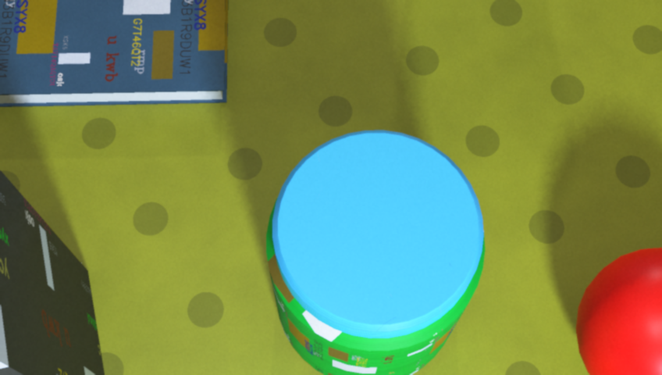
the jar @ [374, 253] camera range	34 cm.
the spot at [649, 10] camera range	50 cm.
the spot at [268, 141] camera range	47 cm.
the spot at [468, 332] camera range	44 cm.
